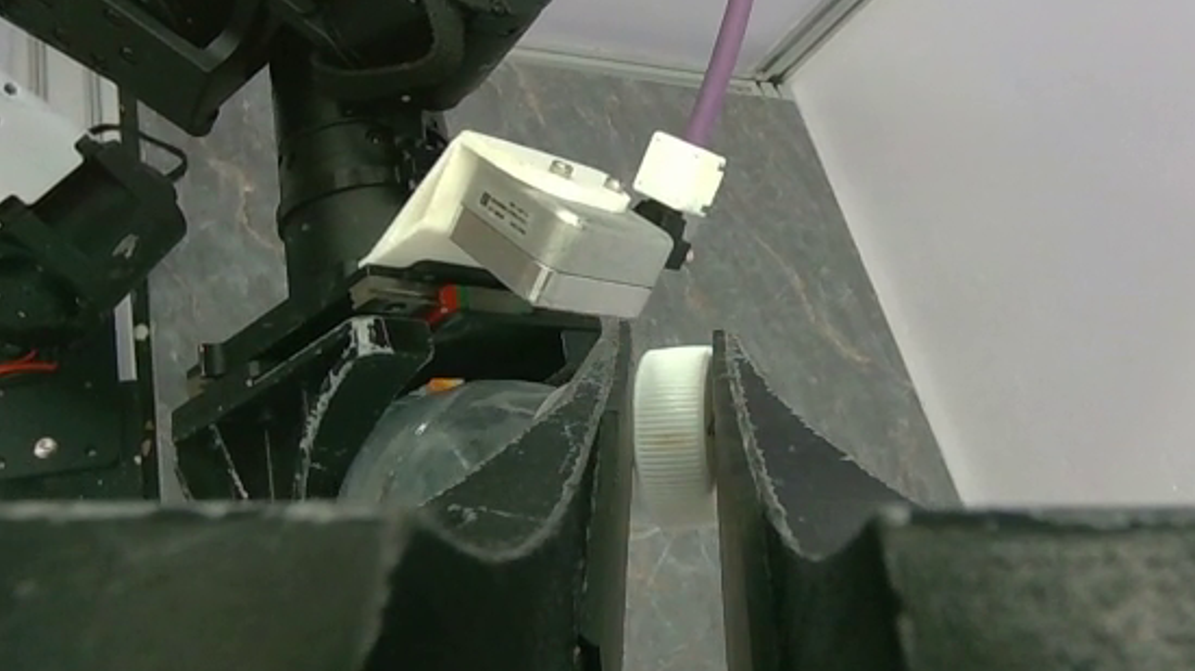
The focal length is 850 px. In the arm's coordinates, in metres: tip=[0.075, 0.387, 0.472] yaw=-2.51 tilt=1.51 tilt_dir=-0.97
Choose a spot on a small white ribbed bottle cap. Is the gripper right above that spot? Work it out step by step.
Small white ribbed bottle cap: at (670, 437)
Where the gripper would land: (672, 346)
Error right in the picture ≈ 0.000 m
Error up in the picture ≈ -0.016 m
Picture right, in the arm's axes = (cos(yaw), sin(yaw)) = (cos(-2.51), sin(-2.51)) = (-0.807, -0.590)
Picture up, in the arm's axes = (-sin(yaw), cos(yaw)) = (0.590, -0.807)
Move = error right × picture right + error up × picture up = 0.000 × (-0.807, -0.590) + (-0.016) × (0.590, -0.807) = (-0.009, 0.013) m
Goal = tip + move = (0.075, 0.387) + (-0.009, 0.013) = (0.066, 0.400) m
Length of the move = √((-0.009)² + 0.013²) = 0.016 m
Lined up (within 0.02 m)? 0.016 < 0.02, so yes
